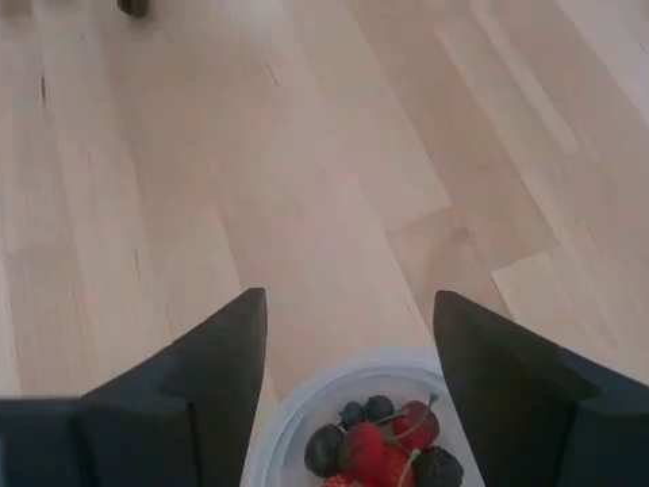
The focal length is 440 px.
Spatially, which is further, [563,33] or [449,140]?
[563,33]

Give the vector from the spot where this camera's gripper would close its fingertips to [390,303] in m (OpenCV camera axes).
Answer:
(0.030, 0.016, 0.145)

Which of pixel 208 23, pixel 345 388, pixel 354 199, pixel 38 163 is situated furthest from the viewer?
pixel 208 23

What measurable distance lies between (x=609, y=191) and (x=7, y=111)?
0.415 meters

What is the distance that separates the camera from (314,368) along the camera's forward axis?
244 mm

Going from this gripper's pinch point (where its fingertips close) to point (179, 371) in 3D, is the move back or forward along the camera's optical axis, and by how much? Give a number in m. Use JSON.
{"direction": "back", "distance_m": 0.044}

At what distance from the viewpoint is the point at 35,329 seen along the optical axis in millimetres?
259

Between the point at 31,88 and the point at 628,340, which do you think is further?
the point at 31,88

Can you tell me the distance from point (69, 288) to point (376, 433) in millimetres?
201

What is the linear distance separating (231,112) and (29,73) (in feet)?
0.548

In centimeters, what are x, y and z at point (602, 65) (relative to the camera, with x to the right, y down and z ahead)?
(18.9, -12.1, 30.1)

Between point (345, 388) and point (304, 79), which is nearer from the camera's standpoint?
point (345, 388)

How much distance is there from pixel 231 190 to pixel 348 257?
8.8 cm

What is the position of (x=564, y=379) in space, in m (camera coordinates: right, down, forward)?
(0.034, 0.019, 0.062)

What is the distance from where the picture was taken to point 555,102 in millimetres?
293

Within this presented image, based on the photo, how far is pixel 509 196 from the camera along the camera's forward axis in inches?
10.73

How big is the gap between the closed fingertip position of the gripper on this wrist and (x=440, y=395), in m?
0.151

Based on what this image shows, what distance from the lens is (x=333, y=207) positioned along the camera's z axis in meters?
0.276

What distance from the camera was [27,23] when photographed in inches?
13.55

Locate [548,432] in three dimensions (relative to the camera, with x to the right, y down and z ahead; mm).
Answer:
(32, 27, 63)

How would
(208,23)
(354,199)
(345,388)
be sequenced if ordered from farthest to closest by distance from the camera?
1. (208,23)
2. (354,199)
3. (345,388)

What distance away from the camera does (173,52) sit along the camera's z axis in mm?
326

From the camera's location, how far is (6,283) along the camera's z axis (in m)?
0.270

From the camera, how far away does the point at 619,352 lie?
0.239 meters

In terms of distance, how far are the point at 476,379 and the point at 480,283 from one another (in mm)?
181

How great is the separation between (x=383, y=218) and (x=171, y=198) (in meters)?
0.137

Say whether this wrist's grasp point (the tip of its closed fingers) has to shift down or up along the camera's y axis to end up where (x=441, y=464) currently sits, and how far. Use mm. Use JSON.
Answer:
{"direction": "down", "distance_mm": 85}
